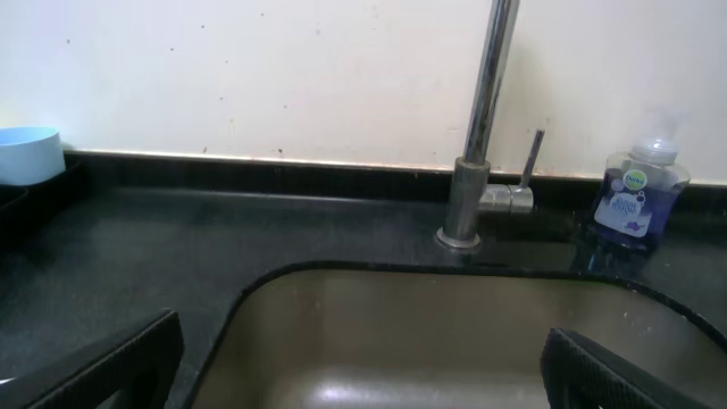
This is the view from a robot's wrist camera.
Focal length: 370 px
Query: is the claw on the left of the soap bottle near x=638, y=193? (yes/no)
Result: yes
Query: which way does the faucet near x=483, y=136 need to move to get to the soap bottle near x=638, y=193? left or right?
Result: right
